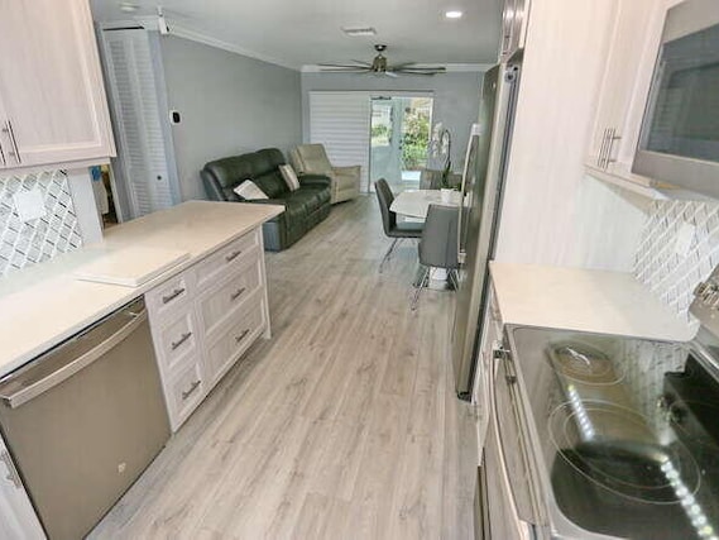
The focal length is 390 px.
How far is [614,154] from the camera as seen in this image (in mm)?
1218

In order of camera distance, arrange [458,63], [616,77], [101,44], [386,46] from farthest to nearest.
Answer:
1. [458,63]
2. [386,46]
3. [101,44]
4. [616,77]

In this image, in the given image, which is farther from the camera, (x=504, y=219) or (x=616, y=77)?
(x=504, y=219)

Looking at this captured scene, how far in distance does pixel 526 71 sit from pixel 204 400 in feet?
7.39

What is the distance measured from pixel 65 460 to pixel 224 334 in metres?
1.00

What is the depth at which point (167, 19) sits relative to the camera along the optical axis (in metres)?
3.81

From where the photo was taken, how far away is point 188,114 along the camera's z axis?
441 cm

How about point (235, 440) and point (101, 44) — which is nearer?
point (235, 440)

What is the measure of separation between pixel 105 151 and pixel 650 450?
7.13ft

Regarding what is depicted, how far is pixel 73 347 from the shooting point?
129 cm

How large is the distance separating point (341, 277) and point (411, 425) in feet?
6.83

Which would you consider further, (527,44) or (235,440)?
(235,440)

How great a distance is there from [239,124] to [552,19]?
483 cm

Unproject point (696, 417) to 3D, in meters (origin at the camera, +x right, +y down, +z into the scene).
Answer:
(0.81, 0.36, 0.96)

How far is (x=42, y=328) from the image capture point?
1248mm

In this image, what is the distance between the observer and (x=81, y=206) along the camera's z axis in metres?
1.97

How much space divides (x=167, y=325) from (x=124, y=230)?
83 cm

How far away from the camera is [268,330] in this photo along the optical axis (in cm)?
288

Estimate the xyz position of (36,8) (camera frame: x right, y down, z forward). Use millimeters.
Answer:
(-1165, -942, 1408)

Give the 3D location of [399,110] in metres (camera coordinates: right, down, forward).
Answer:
(0.80, -3.15, 7.81)

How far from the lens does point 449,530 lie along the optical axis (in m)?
1.57

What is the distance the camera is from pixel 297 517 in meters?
1.61

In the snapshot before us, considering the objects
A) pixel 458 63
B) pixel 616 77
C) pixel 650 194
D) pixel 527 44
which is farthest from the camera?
pixel 458 63
